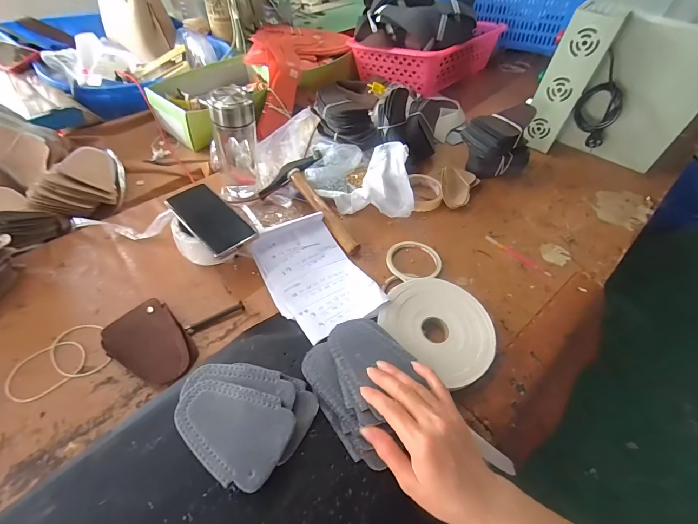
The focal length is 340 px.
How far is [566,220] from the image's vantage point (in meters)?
0.665

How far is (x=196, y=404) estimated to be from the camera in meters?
0.375

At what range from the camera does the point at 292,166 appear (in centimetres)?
66.6

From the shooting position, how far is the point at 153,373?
0.423 meters

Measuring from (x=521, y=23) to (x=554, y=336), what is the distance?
104.0cm

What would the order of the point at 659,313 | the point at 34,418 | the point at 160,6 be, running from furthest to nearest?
1. the point at 659,313
2. the point at 160,6
3. the point at 34,418

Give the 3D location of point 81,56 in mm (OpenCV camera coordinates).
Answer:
(-705, -543, 889)

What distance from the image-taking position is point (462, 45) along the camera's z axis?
34.90 inches

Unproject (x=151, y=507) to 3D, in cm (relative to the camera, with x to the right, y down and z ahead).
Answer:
(-19.6, 24.4, 33.6)

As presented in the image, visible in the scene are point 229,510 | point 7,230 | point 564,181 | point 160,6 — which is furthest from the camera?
point 160,6

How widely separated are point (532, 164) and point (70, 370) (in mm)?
950

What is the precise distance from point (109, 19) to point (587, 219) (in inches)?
58.80

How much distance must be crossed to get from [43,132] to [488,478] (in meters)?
0.874

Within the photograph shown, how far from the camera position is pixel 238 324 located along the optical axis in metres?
0.491

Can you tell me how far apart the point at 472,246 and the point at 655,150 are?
0.513 m

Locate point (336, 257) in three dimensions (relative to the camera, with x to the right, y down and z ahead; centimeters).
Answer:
(-2.2, -0.8, 57.5)

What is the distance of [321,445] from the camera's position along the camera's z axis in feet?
1.236

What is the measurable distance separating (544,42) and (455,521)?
1227 mm

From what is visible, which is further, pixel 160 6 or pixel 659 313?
pixel 659 313

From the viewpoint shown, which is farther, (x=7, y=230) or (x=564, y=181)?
(x=564, y=181)

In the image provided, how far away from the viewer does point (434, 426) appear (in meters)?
0.306

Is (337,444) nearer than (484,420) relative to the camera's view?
Yes

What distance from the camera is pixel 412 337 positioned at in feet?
1.539
